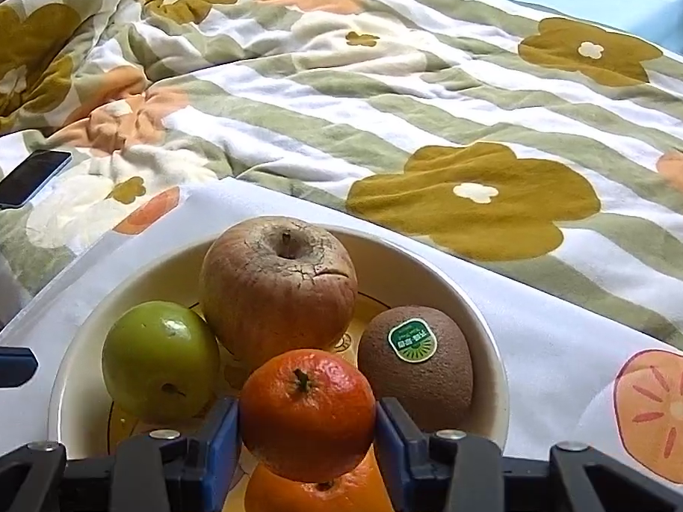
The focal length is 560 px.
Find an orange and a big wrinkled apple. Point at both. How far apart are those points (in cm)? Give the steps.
Orange: at (305, 406), depth: about 12.7 cm
Big wrinkled apple: at (276, 279), depth: about 23.0 cm
Offset across the image: about 3.1 cm
Depth offset = 23.0 - 12.7 = 10.3 cm
Total distance = sqrt(offset across the image^2 + depth offset^2) = sqrt(3.1^2 + 10.3^2) = 10.8 cm
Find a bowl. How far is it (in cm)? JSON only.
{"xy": [85, 420], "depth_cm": 23.8}
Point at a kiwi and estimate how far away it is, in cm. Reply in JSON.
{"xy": [434, 386], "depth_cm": 21.8}
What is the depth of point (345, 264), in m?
0.246
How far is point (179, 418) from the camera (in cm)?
23.4
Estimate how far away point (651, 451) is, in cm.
22.1
